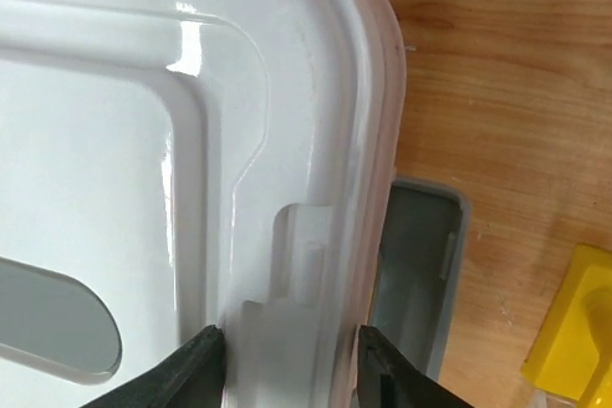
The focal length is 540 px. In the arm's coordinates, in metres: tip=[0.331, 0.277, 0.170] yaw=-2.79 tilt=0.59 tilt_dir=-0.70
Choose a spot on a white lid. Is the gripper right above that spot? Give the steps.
White lid: at (121, 128)
Spot straight below the gripper: (290, 338)
Offset right in the picture ≈ -0.037 m
Offset up in the picture ≈ 0.057 m
Picture right, in the arm's axes = (cos(yaw), sin(yaw)) = (cos(-2.79), sin(-2.79)) = (-0.939, -0.344)
Picture up, in the arm's axes = (-sin(yaw), cos(yaw)) = (0.344, -0.939)
Move = offset right × picture right + offset up × picture up = -0.037 × (-0.939, -0.344) + 0.057 × (0.344, -0.939) = (0.054, -0.041) m
Target = tip + move = (0.331, 0.277) + (0.054, -0.041) = (0.385, 0.236) m
Distance to move = √(0.054² + (-0.041)²) = 0.068 m
Lined up (within 0.02 m)? 0.068 ≥ 0.02, so no
